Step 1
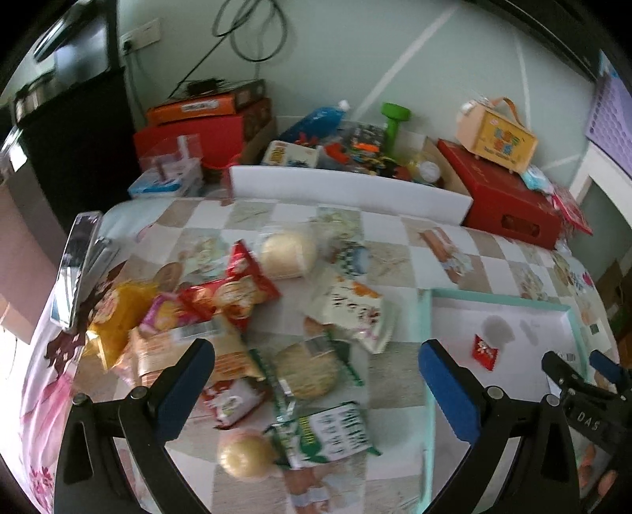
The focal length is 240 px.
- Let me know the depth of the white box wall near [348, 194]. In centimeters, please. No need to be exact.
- Around 37 cm.
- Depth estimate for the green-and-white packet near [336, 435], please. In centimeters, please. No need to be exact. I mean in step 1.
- Around 15 cm.
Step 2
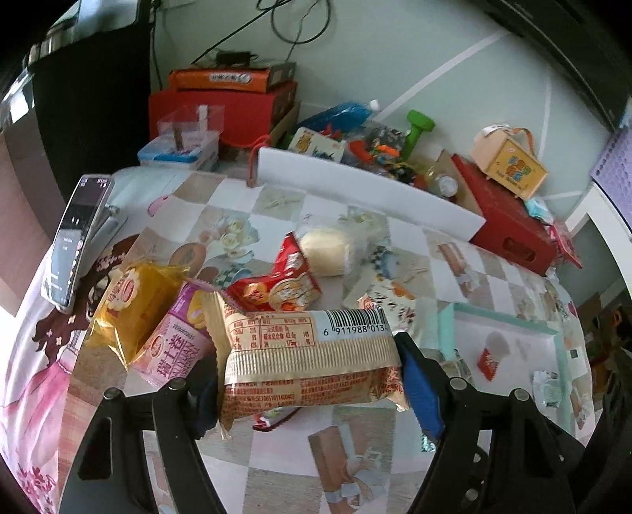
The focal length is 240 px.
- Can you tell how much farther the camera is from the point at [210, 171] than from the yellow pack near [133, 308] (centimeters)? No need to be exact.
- Around 28 cm.
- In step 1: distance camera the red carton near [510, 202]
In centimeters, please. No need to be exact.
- Around 38 cm.
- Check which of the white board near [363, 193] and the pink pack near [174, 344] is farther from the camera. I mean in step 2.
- The white board.
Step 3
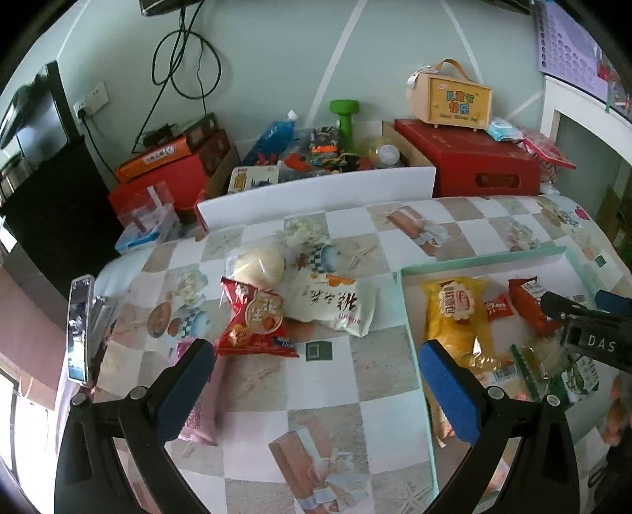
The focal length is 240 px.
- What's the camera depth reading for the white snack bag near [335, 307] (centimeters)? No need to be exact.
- Around 23 cm.
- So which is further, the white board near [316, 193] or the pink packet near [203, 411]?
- The white board.
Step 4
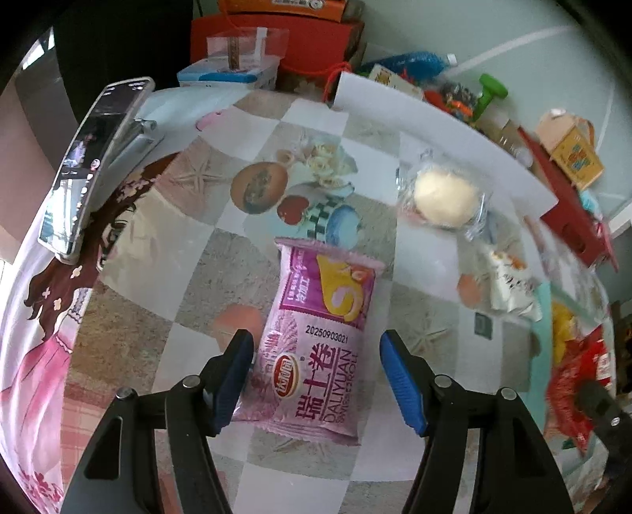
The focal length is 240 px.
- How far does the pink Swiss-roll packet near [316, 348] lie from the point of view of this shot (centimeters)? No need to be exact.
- Around 10 cm.
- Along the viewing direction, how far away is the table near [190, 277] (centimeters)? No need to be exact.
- Around 13 cm.
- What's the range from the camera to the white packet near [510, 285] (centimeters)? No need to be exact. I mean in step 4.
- Around 16 cm.
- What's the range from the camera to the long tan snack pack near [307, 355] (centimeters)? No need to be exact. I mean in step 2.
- Around 9 cm.
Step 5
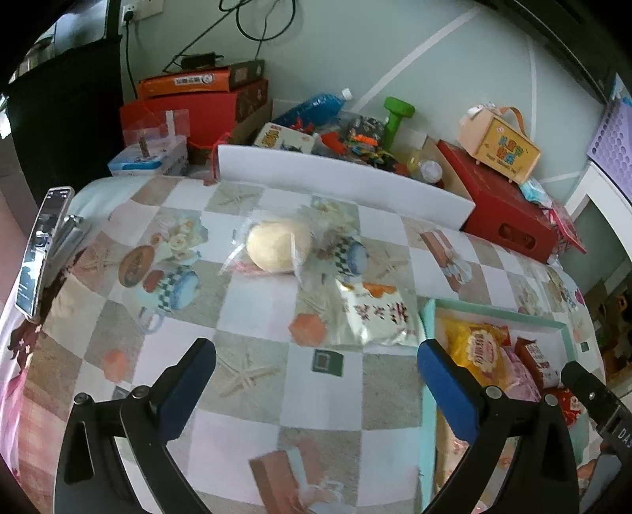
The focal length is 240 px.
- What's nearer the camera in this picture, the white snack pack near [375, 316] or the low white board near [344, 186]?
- The white snack pack.
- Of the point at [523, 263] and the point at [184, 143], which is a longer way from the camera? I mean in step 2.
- The point at [523, 263].
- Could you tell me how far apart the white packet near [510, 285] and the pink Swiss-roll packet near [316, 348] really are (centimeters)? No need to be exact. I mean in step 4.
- Around 18 cm.
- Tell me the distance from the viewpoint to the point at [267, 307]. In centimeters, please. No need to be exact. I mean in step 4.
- Around 14 cm.
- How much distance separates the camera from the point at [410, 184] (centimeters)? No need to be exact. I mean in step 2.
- Around 47 cm.
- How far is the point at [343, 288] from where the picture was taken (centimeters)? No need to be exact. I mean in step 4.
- Around 11 cm.
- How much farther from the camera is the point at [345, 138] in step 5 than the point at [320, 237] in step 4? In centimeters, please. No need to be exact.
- 30 cm.
